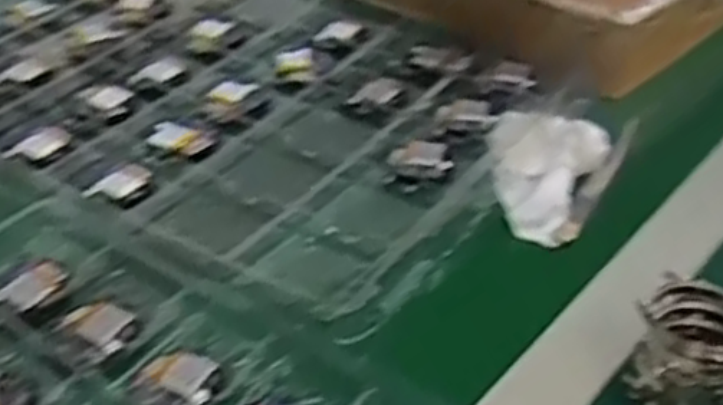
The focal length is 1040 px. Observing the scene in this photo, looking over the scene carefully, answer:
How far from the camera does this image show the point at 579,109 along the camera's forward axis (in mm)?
694

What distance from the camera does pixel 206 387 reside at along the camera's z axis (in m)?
0.484

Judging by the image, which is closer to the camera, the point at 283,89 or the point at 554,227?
the point at 554,227

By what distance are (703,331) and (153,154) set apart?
0.345 metres

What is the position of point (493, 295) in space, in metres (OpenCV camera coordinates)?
(0.090, 0.063, 0.706)

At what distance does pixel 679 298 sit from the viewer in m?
0.482

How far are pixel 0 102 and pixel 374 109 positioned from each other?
24.1 centimetres

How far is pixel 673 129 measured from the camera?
2.446ft

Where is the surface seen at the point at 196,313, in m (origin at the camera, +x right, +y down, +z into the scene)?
(-0.083, 0.056, 0.524)

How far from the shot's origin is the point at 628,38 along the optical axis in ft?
2.239

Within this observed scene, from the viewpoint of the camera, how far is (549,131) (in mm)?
650

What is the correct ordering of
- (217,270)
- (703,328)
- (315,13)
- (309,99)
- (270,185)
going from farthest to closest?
1. (315,13)
2. (309,99)
3. (270,185)
4. (217,270)
5. (703,328)

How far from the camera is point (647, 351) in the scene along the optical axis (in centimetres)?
44.9

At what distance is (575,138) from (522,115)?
5.4 cm

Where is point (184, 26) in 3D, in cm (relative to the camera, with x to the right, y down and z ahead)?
(-12.9, -12.8, 77.2)

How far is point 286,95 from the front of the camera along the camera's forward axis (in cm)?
69.2

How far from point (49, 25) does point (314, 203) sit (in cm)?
27.9

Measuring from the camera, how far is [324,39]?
751 millimetres

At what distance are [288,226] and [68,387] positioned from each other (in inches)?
6.22

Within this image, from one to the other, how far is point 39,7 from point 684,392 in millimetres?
550

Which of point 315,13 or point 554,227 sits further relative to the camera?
point 315,13

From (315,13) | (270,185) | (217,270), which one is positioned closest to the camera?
(217,270)
